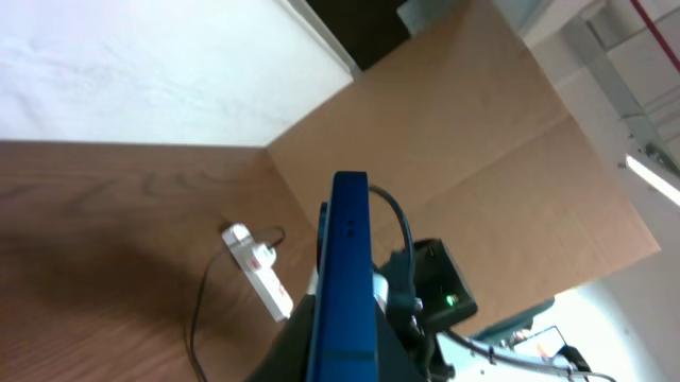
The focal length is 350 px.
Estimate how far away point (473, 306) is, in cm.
27.1
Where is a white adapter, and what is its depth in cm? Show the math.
Location: (253, 255)
Edge pixels: (249, 278), (275, 262)
Size in the image = sqrt((275 - 249)^2 + (278 - 262)^2) = 31 px
Real size: about 6.0 cm
Depth = focal length * real size / size in the image = 350 * 6.0 / 31 = 67.7 cm
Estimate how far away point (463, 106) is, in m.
0.925
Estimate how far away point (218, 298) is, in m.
0.589
